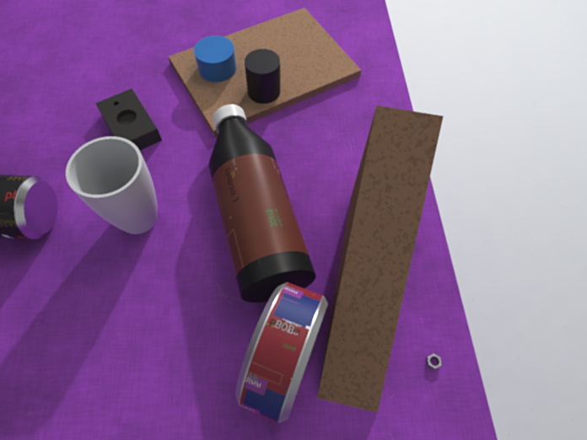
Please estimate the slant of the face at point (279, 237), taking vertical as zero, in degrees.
73

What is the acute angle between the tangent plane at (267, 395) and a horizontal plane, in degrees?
50

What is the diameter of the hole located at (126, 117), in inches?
0.8

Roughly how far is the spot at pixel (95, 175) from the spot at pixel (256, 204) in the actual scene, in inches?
5.4

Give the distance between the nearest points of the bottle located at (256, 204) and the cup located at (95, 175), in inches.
1.9

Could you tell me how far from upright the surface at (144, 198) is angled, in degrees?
5

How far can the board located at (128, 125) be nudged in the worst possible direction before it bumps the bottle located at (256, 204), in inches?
2.2

